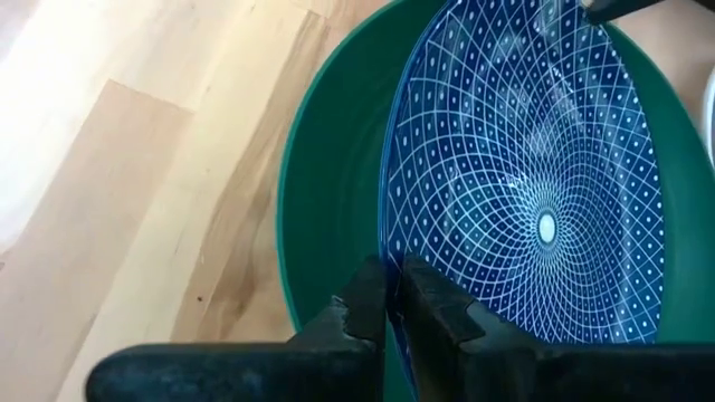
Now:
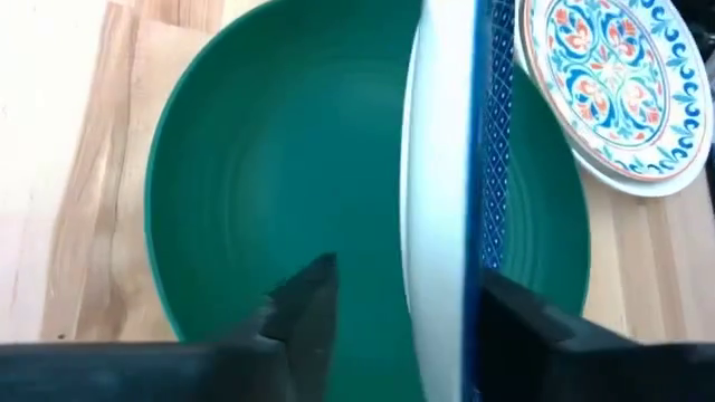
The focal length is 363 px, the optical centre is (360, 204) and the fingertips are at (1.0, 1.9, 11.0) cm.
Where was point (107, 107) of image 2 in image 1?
[284, 106]
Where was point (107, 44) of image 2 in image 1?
[298, 48]
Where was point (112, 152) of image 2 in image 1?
[277, 147]
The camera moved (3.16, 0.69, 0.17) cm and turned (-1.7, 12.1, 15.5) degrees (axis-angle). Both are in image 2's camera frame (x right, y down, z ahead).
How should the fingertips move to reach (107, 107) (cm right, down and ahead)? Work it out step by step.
Match in image 1: (284, 106)
Lens distortion: small
Corrected for the turn = (284, 106) rotated by (1.7, -12.1, -15.5) degrees = (171, 123)
Disparity in x = 171 - 107 = 64 px
Pixels from centre = 171 - 360 = -189 px
Depth = (focal length × move right - pixels from centre × move ahead) / disparity = (363 × 3.16 - (-189) × 0.17) / 64 = (1147.08 - (-32.13)) / 64 = 1179.21 / 64 = 18.4 cm
Right of the camera ≈ -13.0 cm
Down from the camera ≈ -5.0 cm
Offset = (right, down, depth) - fingertips = (-13.0, -5.0, 18.4) - (1.0, 1.9, 11.0) = (-14.0, -6.9, 7.4) cm
Between the fingers? no
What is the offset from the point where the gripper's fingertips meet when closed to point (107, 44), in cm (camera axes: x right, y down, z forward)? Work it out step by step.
Match in image 1: (298, 48)
Lens distortion: small
Corrected for the turn = (298, 48) rotated by (1.7, -12.1, -15.5) degrees = (168, 58)
Disparity in x = 168 - 107 = 61 px
Pixels from centre = 168 - 360 = -192 px
Depth = (focal length × move right - pixels from centre × move ahead) / disparity = (363 × 3.16 - (-192) × 0.17) / 61 = (1147.08 - (-32.64)) / 61 = 1179.72 / 61 = 19.3 cm
Right of the camera ≈ -13.6 cm
Down from the camera ≈ -8.6 cm
Offset = (right, down, depth) - fingertips = (-13.6, -8.6, 19.3) - (1.0, 1.9, 11.0) = (-14.6, -10.5, 8.3) cm
Between the fingers? no
